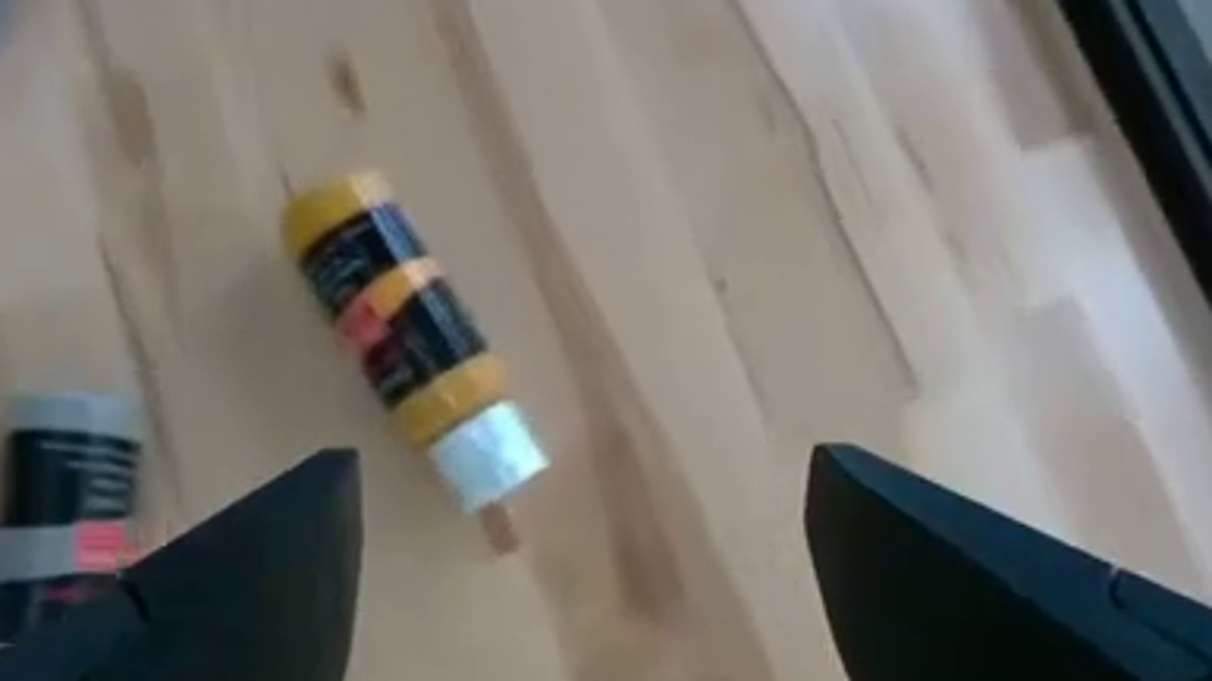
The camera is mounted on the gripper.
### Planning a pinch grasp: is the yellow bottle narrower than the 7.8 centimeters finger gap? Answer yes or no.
Yes.

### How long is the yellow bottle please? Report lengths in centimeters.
Approx. 9.8 centimeters.

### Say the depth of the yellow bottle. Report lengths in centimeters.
Approx. 27.4 centimeters.

